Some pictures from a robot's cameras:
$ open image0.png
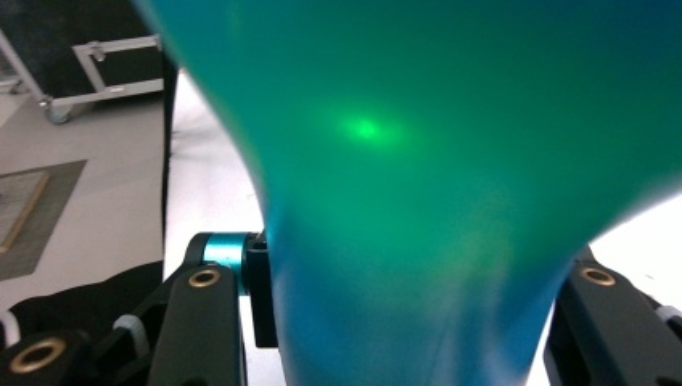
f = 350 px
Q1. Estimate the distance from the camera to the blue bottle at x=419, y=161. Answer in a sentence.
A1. The distance between the lens and the blue bottle at x=419, y=161 is 2.0 inches.

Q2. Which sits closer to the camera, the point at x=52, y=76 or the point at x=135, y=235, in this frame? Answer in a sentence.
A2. From the camera's viewpoint, the closer of the point at x=52, y=76 and the point at x=135, y=235 is the point at x=135, y=235.

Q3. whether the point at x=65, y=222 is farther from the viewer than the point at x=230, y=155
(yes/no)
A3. Yes.

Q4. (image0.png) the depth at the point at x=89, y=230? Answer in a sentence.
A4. Relative to the camera, the point at x=89, y=230 sits at a depth of 45.6 inches.

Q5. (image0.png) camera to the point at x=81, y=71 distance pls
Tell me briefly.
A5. The point at x=81, y=71 is at a depth of 60.9 inches.

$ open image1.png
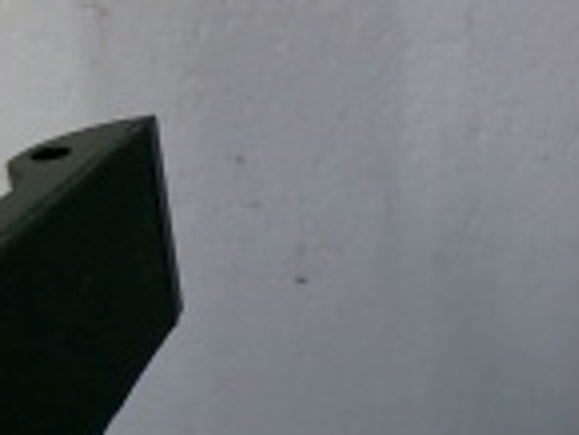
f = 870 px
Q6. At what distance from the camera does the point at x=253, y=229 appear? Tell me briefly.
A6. The camera depth at the point at x=253, y=229 is 8.3 inches.

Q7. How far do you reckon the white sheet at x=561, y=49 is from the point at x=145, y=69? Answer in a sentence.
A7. The white sheet at x=561, y=49 and the point at x=145, y=69 sit about 3.6 inches from each other.

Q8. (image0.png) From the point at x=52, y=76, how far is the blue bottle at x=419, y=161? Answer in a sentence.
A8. The 3D distance between the point at x=52, y=76 and the blue bottle at x=419, y=161 comes to 78.7 inches.

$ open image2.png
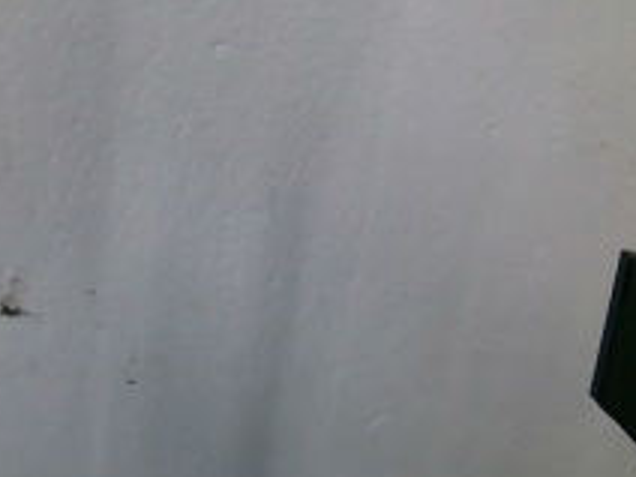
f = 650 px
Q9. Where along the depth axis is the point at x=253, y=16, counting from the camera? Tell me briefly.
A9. The depth of the point at x=253, y=16 is 6.8 inches.

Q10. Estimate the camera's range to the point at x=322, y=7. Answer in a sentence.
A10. From where the picture was taken, the point at x=322, y=7 is about 6.8 inches away.

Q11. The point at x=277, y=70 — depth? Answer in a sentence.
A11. Along the camera's viewing axis, the point at x=277, y=70 is 7.0 inches out.

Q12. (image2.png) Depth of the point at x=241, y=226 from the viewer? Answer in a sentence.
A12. The z-distance from the camera to the point at x=241, y=226 is 7.4 inches.

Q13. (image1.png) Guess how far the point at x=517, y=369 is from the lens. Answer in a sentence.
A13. The point at x=517, y=369 has a depth from the camera of 8.1 inches.

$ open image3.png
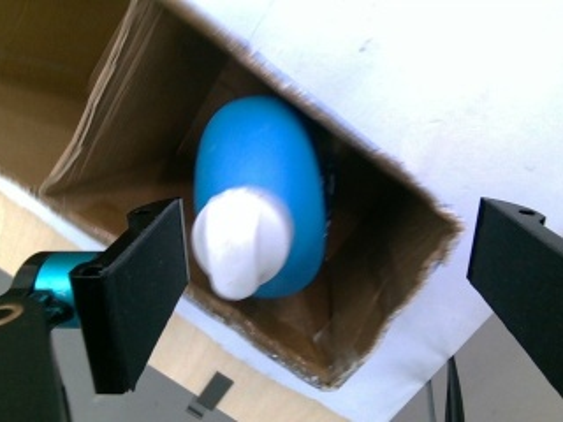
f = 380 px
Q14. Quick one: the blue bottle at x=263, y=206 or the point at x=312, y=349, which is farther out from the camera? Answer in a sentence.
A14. Between the blue bottle at x=263, y=206 and the point at x=312, y=349, the one that lies farther from the camera is the point at x=312, y=349.

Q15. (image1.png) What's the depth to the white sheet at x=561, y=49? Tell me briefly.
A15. The white sheet at x=561, y=49 sits 6.9 inches from the camera.

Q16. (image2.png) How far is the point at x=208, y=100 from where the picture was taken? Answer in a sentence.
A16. As far as I can tell, the point at x=208, y=100 is 6.9 inches from the camera.

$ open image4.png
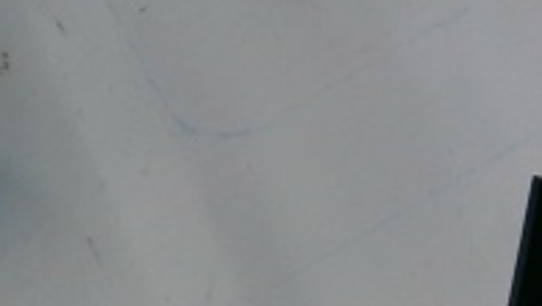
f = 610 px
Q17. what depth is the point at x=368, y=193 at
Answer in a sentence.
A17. Measured from the camera, the point at x=368, y=193 is 12.3 inches away.

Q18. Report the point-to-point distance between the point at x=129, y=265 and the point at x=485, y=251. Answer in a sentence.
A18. As the crow flies, the point at x=129, y=265 to the point at x=485, y=251 is 7.1 inches.

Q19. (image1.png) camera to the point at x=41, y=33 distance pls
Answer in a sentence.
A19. The image puts the point at x=41, y=33 at a depth of 8.1 inches.

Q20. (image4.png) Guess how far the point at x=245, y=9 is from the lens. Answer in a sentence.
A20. The camera is separated from the point at x=245, y=9 by 11.5 inches.

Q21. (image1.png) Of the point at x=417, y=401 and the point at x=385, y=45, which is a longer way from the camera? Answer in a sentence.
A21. In terms of distance to the camera, between the point at x=417, y=401 and the point at x=385, y=45 the larger belongs to the point at x=417, y=401.

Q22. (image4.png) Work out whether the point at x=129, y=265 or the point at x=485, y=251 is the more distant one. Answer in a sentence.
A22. Of the point at x=129, y=265 and the point at x=485, y=251, the camera is farther from the point at x=485, y=251.

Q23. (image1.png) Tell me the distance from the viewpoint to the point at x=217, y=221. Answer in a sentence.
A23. The image puts the point at x=217, y=221 at a depth of 8.3 inches.

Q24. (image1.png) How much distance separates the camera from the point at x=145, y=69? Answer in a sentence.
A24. Measured from the camera, the point at x=145, y=69 is 7.9 inches away.

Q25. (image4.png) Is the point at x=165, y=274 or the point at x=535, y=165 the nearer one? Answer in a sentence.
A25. Of the point at x=165, y=274 and the point at x=535, y=165, the lower depth value goes to the point at x=165, y=274.

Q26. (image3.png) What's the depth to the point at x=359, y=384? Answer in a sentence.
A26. The point at x=359, y=384 appears at a camera distance of 14.1 inches.

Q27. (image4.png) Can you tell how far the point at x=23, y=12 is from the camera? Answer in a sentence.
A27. The camera sees the point at x=23, y=12 at a depth of 10.5 inches.

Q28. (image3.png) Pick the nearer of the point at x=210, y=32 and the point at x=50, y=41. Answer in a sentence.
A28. Between the point at x=210, y=32 and the point at x=50, y=41, the one more in the foreground is the point at x=210, y=32.

